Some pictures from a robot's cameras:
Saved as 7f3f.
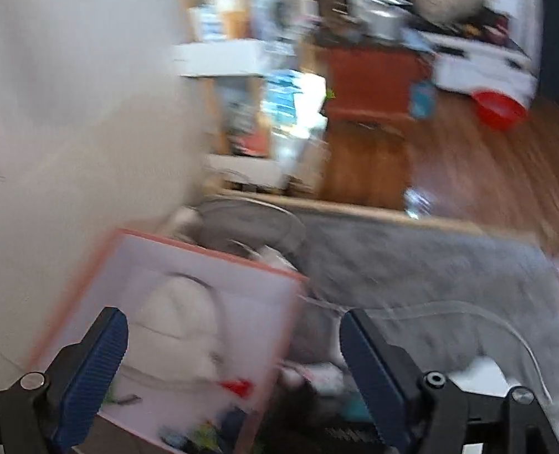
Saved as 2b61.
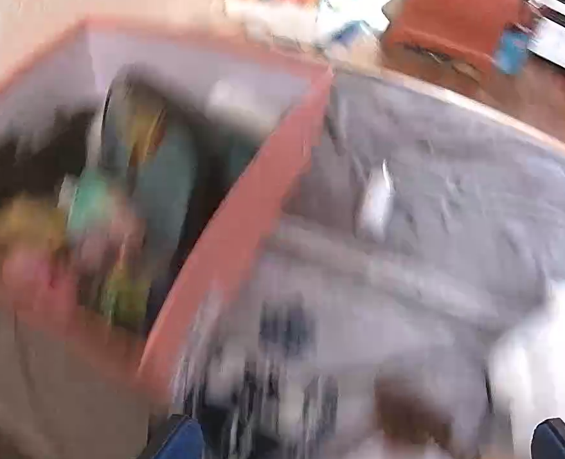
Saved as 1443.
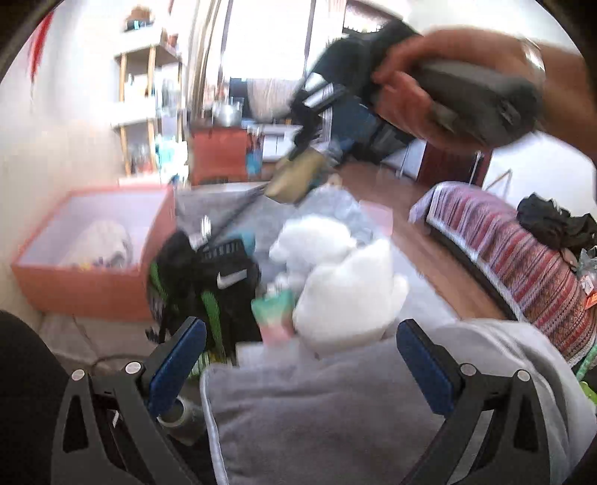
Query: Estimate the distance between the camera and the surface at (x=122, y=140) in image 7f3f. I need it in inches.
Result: 19.1 inches
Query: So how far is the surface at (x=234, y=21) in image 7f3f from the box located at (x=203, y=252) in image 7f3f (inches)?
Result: 15.5 inches
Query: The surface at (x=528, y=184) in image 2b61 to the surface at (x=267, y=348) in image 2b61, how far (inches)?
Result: 13.7 inches
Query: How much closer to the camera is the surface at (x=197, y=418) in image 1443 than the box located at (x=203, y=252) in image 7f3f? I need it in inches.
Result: 11.6 inches
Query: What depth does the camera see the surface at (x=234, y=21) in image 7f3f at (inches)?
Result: 19.8 inches
